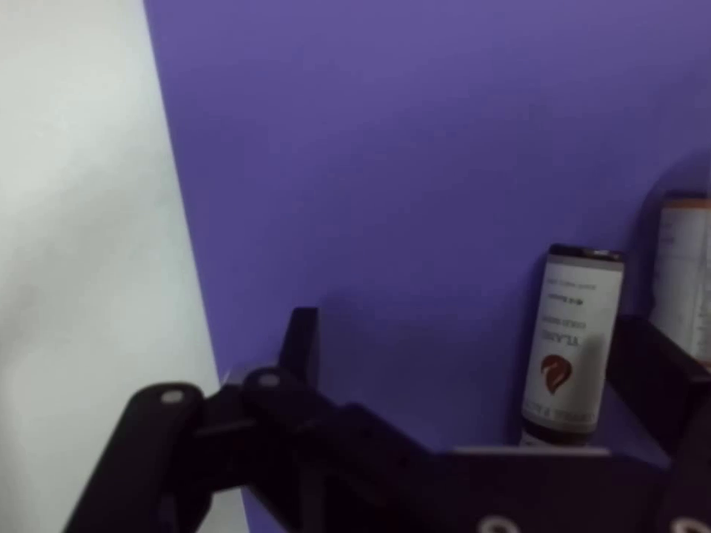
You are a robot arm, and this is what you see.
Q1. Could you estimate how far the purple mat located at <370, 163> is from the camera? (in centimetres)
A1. 18.0cm

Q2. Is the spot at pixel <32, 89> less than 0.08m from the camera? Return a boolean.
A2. false

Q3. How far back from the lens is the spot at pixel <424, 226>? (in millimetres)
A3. 184mm

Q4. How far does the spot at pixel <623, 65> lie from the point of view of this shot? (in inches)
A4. 7.5in

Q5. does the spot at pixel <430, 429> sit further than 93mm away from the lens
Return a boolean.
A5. true

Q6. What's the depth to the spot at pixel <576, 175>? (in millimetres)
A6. 191mm

